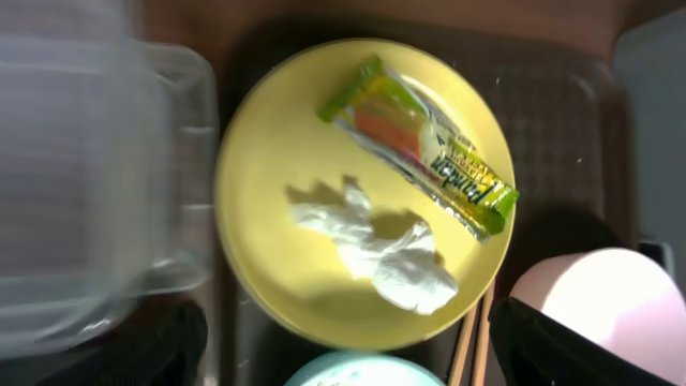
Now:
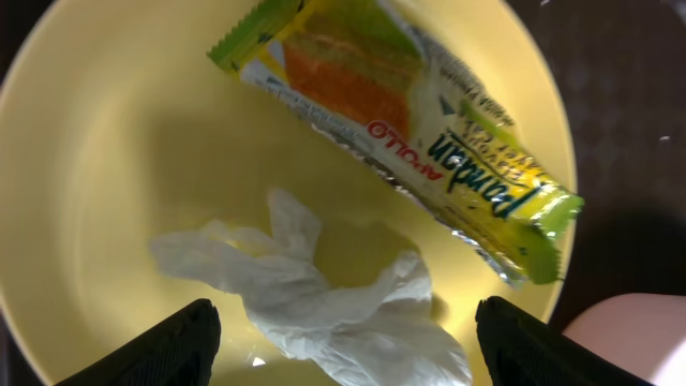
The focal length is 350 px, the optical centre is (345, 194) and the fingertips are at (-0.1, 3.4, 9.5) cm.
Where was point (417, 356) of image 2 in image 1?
[427, 273]
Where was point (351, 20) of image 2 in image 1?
[388, 95]
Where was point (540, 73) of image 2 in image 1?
[493, 123]
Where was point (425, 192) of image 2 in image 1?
[430, 187]
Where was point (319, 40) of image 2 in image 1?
[372, 106]
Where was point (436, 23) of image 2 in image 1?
[434, 96]
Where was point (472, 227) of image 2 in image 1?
[456, 207]
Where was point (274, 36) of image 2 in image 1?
[349, 104]
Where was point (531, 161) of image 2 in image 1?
[487, 169]
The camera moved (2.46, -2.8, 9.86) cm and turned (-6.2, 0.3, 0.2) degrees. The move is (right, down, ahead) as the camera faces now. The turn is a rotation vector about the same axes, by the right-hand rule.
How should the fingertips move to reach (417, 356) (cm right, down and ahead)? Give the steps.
Match in image 1: (427, 273)
Lens distortion: small
With the camera's turn undone = (427, 273) rotated by (6.2, -0.3, -0.2) degrees = (424, 234)
Shift in y = 234 - 356 = -122 px
Pixels from centre = 234 - 194 = 40 px
Depth = (focal length * move down - pixels from centre * move ahead) / shift = (350 * (-2.8) - 40 * 9.86) / (-122) = (-980 - 394.4) / (-122) = -1374.4 / (-122) = 11.3 cm
Right of the camera = (x - centre x) * depth / focal length = (417 - 345) * 11.3 / 350 = 2.3 cm
Down from the camera = (y - centre y) * depth / focal length = (356 - 194) * 11.3 / 350 = 5.2 cm
Offset = (right, down, depth) - fingertips = (2.3, 5.2, 11.3) - (-0.1, 3.4, 9.5) = (2.4, 1.8, 1.8) cm
Would closing now pinch that exact spot? no
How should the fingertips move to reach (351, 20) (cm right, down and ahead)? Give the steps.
Match in image 1: (388, 95)
Lens distortion: small
With the camera's turn undone = (388, 95) rotated by (6.2, -0.3, -0.2) degrees = (387, 53)
Shift in x = 387 - 351 = 36 px
Pixels from centre = 387 - 345 = 42 px
Depth = (focal length * move right - pixels from centre * move ahead) / shift = (350 * 2.46 - 42 * 9.86) / 36 = (861 - 414.12) / 36 = 446.88 / 36 = 12.4 cm
Right of the camera = (x - centre x) * depth / focal length = (351 - 345) * 12.4 / 350 = 0.2 cm
Down from the camera = (y - centre y) * depth / focal length = (20 - 194) * 12.4 / 350 = -6.2 cm
Offset = (right, down, depth) - fingertips = (0.2, -6.2, 12.4) - (-0.1, 3.4, 9.5) = (0.3, -9.6, 2.9) cm
Would closing now pinch that exact spot? no
